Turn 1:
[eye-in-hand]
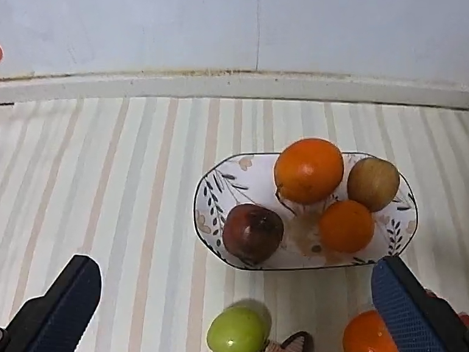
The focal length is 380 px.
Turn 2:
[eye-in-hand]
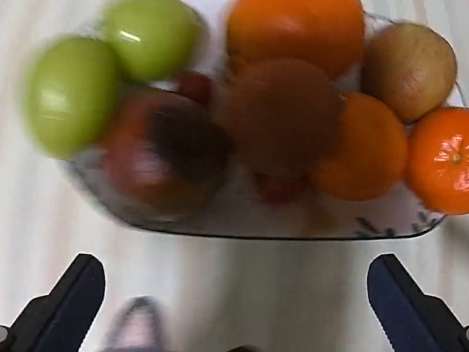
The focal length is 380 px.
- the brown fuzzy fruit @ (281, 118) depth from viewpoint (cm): 15.6
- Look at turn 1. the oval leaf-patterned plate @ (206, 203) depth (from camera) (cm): 45.2
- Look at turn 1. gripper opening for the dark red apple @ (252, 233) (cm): 6.3
